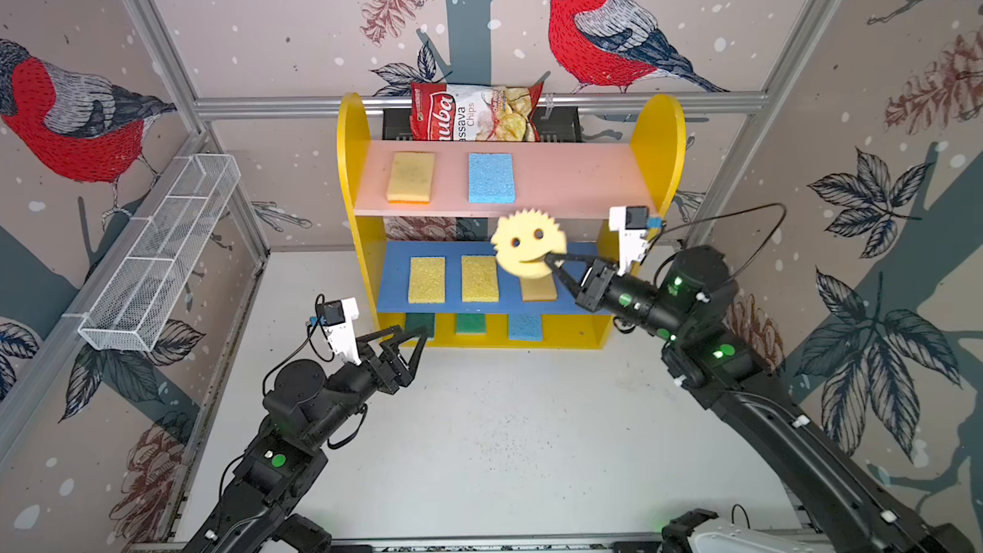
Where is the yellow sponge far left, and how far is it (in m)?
(479, 277), 0.958 m
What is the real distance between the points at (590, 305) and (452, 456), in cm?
45.9
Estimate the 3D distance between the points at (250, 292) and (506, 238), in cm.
84.3
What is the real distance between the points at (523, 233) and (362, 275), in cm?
34.1
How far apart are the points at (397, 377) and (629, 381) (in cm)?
59.8
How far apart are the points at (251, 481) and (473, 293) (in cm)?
53.8
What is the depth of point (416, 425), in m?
0.917
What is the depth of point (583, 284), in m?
0.605
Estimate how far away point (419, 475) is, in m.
0.858
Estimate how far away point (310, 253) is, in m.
1.229
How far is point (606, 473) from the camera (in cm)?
85.4
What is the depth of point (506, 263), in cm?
64.8
